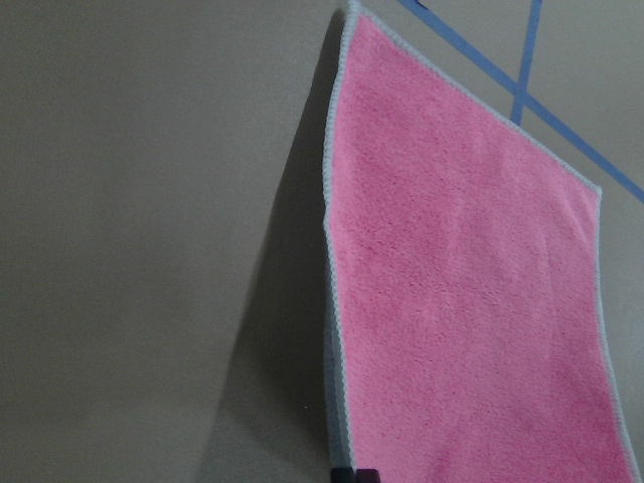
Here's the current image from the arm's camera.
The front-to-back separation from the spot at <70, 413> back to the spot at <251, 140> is 4.6 cm.
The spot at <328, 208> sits 23.0 cm from the camera.
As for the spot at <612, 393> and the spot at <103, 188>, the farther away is the spot at <612, 393>.
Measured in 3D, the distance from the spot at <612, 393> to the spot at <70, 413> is 35.6 cm.
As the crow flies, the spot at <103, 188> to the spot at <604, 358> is 35.1 cm.
